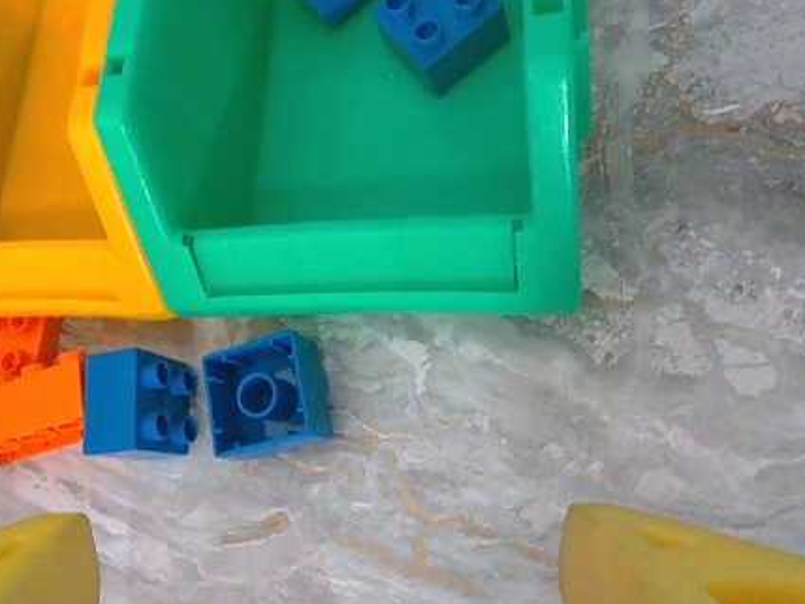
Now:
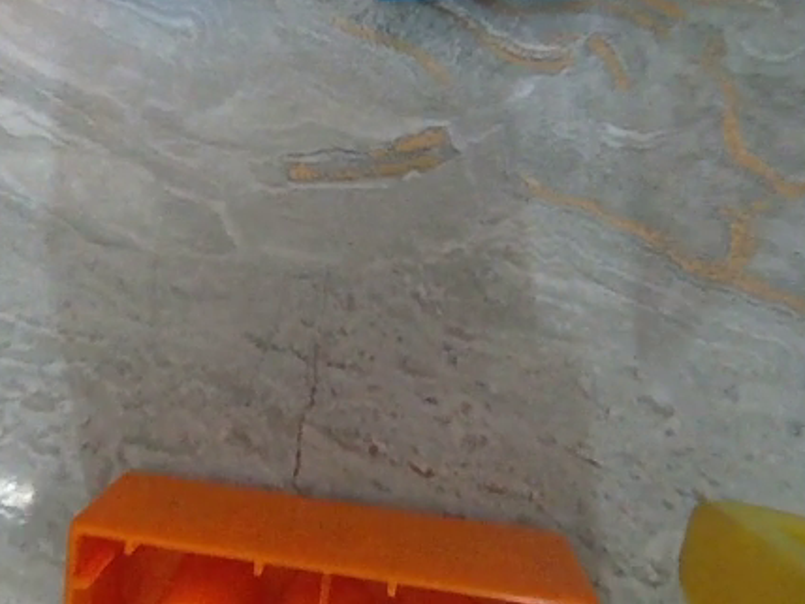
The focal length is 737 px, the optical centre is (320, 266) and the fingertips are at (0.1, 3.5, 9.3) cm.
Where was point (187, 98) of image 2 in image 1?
[180, 510]
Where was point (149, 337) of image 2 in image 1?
out of view
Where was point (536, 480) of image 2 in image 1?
out of view
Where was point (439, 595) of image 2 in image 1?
out of view
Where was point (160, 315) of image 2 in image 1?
out of view
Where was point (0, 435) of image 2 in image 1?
out of view
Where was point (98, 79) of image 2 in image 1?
[145, 505]
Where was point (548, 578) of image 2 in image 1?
out of view
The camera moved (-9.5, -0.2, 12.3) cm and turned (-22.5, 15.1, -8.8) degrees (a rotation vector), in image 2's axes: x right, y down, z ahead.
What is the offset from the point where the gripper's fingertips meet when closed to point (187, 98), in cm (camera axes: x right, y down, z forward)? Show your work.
Match in image 1: (180, 510)
Lens distortion: small
With the camera's turn undone = (180, 510) rotated by (22.5, -15.1, 8.8) degrees = (-43, 179)
Disparity in x = -43 - 187 = -230 px
Pixels from centre = -43 - 320 = -363 px
Depth = (focal length · move right - pixels from centre · move ahead) / disparity = (737 · (-9.5) - (-363) · 12.3) / (-230) = (-7001.5 - (-4464.9)) / (-230) = -2536.6 / (-230) = 11.0 cm
Right of the camera = (x - centre x) · depth / focal length = (187 - 320) · 11.0 / 737 = -2.0 cm
Down from the camera = (y - centre y) · depth / focal length = (98 - 266) · 11.0 / 737 = -2.5 cm
Offset = (right, down, depth) - fingertips = (-2.0, -2.5, 11.0) - (0.1, 3.5, 9.3) = (-2.1, -6.0, 1.7) cm
Between the fingers? no
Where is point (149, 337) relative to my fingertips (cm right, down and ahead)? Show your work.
Match in image 1: out of view, so can't triangulate
Depth by eye ≈ 11.1 cm
Right of the camera = (x - centre x) · depth / focal length = (149 - 320) · 11.1 / 737 = -2.6 cm
Down from the camera = (y - centre y) · depth / focal length = (337 - 266) · 11.1 / 737 = 1.1 cm
Offset = (right, down, depth) - fingertips = (-2.6, 1.1, 11.1) - (0.1, 3.5, 9.3) = (-2.7, -2.4, 1.8) cm
Between the fingers? no
